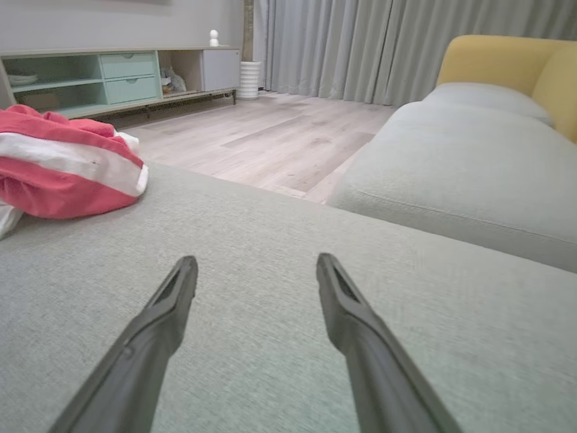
Operator: Estimate depth: the surface at (194, 136).
A) 1960 mm
B) 1275 mm
Robot: A
Operator: Is the surface at (500, 383) nearer to the point the photo was taken from than the surface at (185, 300)?
A) Yes
B) No
Robot: B
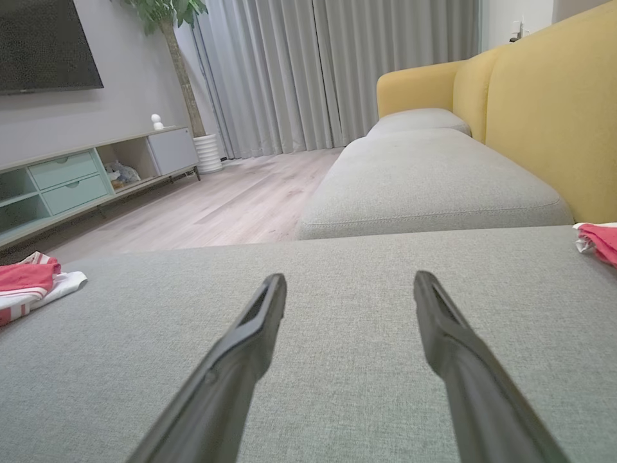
Operator: Estimate depth: the surface at (446, 256).
A) 343 mm
B) 192 mm
Robot: A
Operator: Is the surface at (303, 178) nearer to the point the photo was taken from than the surface at (346, 48)?
A) Yes
B) No
Robot: A
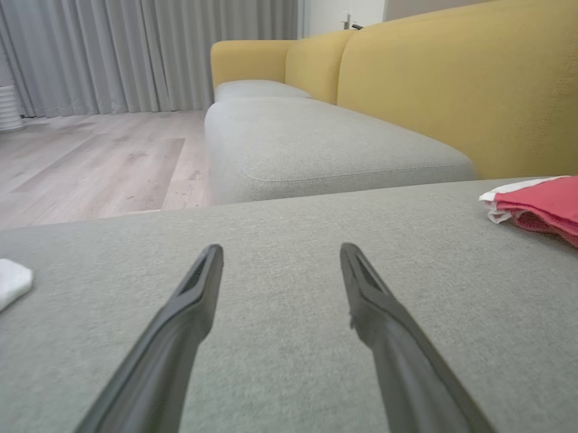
Operator: Estimate depth: the surface at (557, 220).
A) 428 mm
B) 244 mm
C) 748 mm
D) 140 mm
Robot: B
Operator: Is the surface at (264, 280) nearer to the point the photo was taken from than the surface at (264, 245)?
A) No
B) Yes
Robot: B
